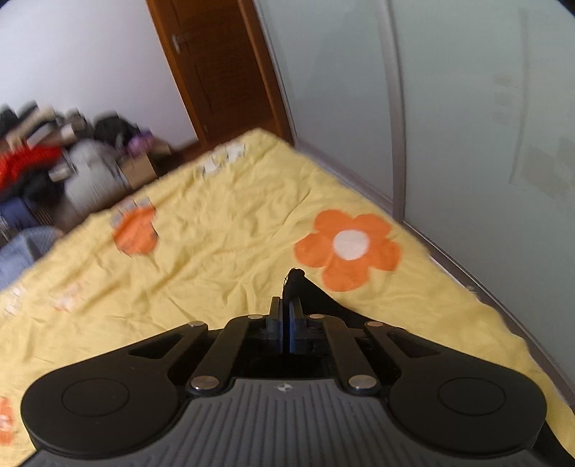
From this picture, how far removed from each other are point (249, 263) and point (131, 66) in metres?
2.217

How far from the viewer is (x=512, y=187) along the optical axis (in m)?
0.326

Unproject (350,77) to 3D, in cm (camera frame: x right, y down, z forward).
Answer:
(17.9, -43.8, 61.2)

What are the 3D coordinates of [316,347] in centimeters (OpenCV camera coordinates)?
(1.2, 3.8, 9.1)

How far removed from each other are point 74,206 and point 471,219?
1939mm

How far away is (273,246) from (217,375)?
0.214 m

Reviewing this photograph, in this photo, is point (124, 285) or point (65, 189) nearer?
point (124, 285)

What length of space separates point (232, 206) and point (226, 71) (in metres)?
2.088

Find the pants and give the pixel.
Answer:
(298,287)

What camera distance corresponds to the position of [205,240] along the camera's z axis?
309 millimetres

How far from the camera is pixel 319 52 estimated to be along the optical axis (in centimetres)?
67.4

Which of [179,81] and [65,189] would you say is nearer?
[65,189]

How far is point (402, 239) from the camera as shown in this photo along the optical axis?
23.7cm

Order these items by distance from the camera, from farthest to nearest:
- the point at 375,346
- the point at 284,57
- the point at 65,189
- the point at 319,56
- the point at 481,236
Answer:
the point at 65,189
the point at 284,57
the point at 319,56
the point at 481,236
the point at 375,346

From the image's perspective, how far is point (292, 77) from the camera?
94.7 cm

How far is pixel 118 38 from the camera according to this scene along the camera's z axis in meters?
1.341

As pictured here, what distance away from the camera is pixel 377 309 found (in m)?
0.193

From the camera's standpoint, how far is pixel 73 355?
23.8 centimetres
